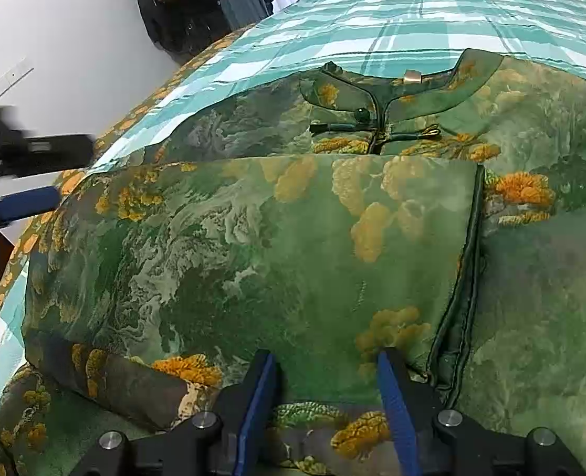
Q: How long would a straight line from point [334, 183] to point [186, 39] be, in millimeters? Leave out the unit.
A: 2089
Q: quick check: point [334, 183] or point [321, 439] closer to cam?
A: point [321, 439]
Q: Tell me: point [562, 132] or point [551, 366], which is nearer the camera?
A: point [551, 366]
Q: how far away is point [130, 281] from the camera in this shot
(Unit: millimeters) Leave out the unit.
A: 163
